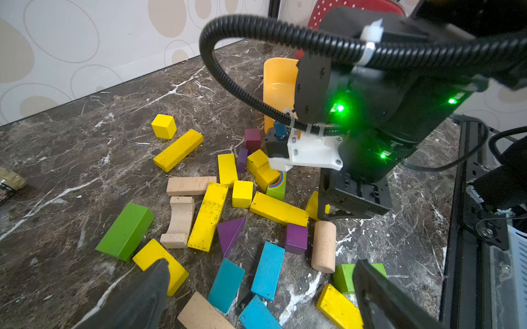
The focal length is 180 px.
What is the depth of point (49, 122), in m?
0.35
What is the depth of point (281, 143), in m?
0.22
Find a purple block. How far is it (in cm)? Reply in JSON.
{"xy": [295, 234], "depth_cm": 25.5}
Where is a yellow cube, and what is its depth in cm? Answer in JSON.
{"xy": [163, 124], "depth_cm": 34.0}
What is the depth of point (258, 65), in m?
0.57
